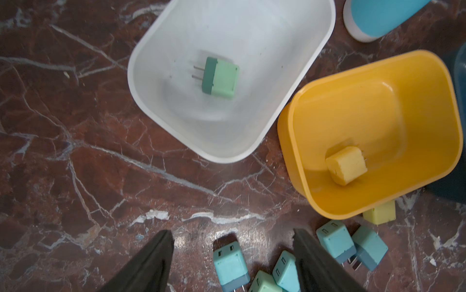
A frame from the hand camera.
Prompt: In the picture, do the jaws of the gripper sit to the left or to the right of the mint green plug at (222, 78)?
Response: right

Prompt: To get the yellow plug at (347, 165) to the mint green plug at (222, 78), which way does it have to go in the frame: down or up?
Response: up

Prompt: Horizontally, does moving the gripper right lead toward the yellow plug at (347, 165)?
Response: yes

Prompt: Suppose the gripper extends 30 cm forward. Do the fingertips end up beyond the point level with the yellow plug at (347, 165)?
Response: yes

